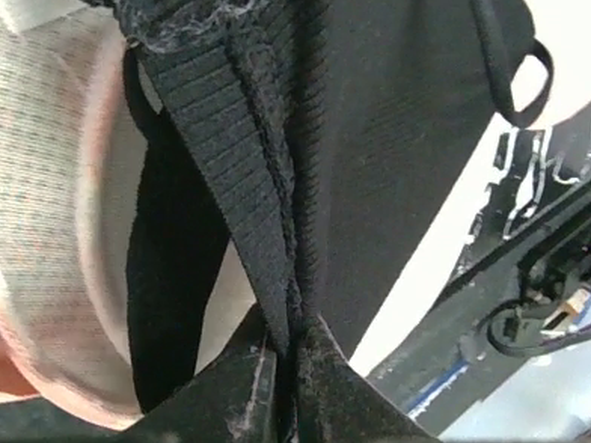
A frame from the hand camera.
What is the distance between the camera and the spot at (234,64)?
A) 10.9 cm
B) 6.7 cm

A

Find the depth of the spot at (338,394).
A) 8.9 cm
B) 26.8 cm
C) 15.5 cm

A

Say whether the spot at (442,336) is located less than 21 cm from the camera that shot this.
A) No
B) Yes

A

